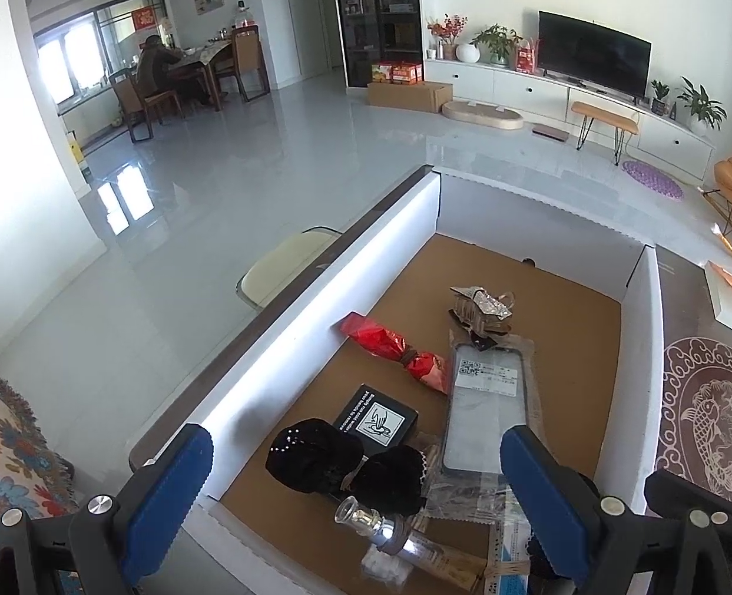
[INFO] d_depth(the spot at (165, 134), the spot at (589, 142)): 0.96 m.
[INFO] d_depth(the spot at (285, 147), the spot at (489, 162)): 0.39 m.
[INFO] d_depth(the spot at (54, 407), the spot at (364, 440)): 0.74 m.
